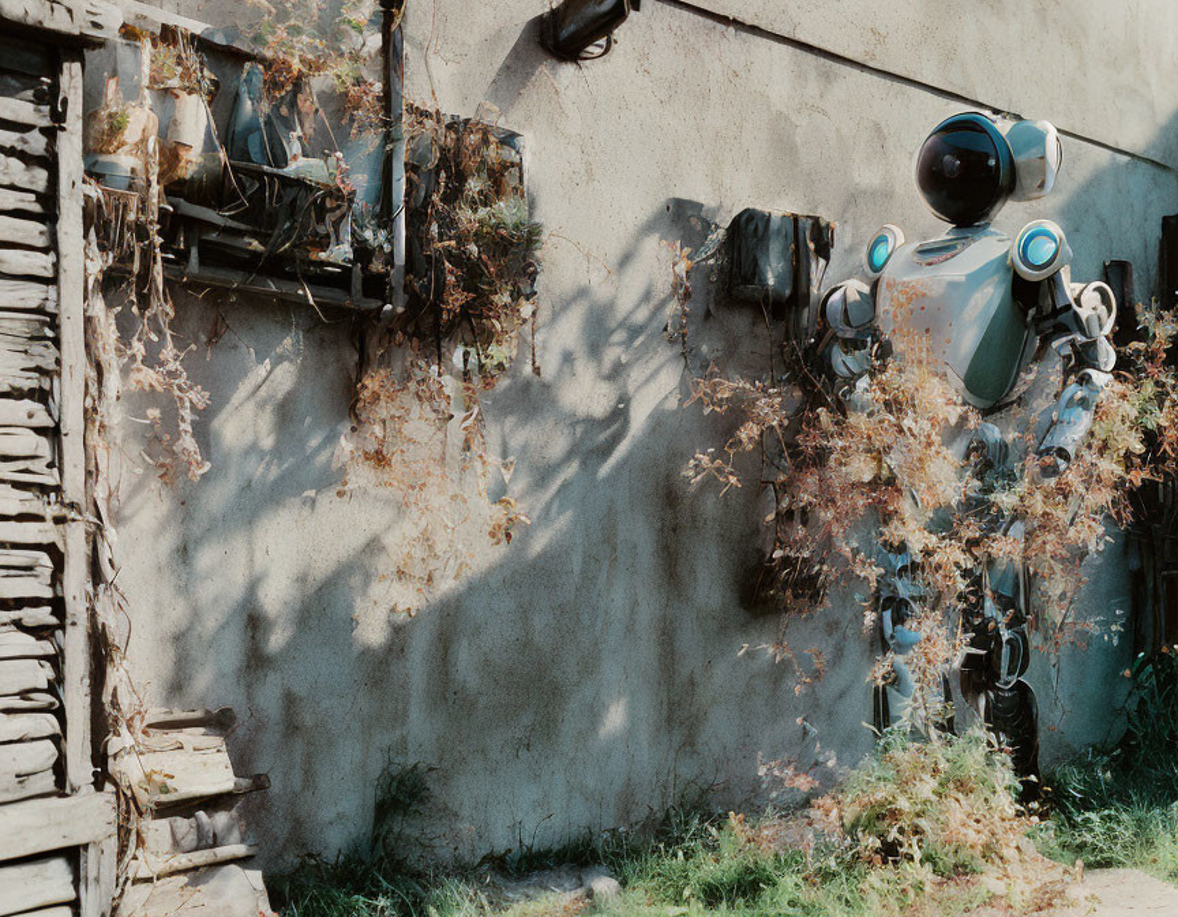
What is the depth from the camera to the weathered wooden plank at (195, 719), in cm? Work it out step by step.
Opposite edges: (144, 718), (236, 718)
Real size across the line of sight ≈ 29.2 cm
Size in the image = 236 − 144 = 92 px
Focal length ≈ 1010 px
Distance = focal length × real size / size in the image = 1010 × 29.2 / 92 = 320.6 cm
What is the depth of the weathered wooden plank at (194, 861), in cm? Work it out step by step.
Opposite edges: (130, 872), (256, 851)
Real size across the line of sight ≈ 35.3 cm
Size in the image = √((256 − 130)² + (872 − 851)²) = 128 px
Distance = focal length × real size / size in the image = 1010 × 35.3 / 128 = 278.5 cm
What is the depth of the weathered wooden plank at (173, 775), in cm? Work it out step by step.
Opposite edges: (112, 774), (228, 752)
Real size across the line of sight ≈ 33.6 cm
Size in the image = √((228 − 112)² + (774 − 752)²) = 118 px
Distance = focal length × real size / size in the image = 1010 × 33.6 / 118 = 287.6 cm
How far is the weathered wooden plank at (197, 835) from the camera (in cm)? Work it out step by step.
Opposite edges: (144, 840), (239, 823)
Real size across the line of sight ≈ 27.4 cm
Size in the image = √((239 − 144)² + (840 − 823)²) = 97 px
Distance = focal length × real size / size in the image = 1010 × 27.4 / 97 = 285.3 cm
